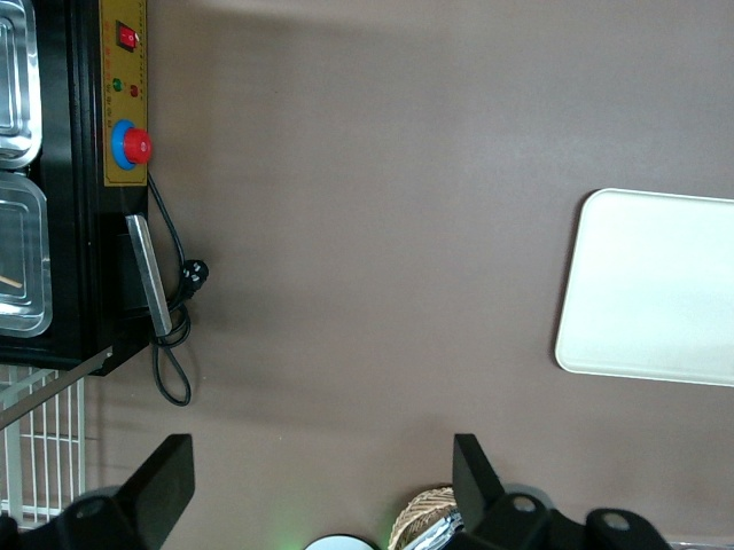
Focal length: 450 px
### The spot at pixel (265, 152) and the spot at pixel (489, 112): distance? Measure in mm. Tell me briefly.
approx 288 mm

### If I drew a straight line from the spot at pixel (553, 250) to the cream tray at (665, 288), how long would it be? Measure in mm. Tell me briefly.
Somewhere around 163 mm.

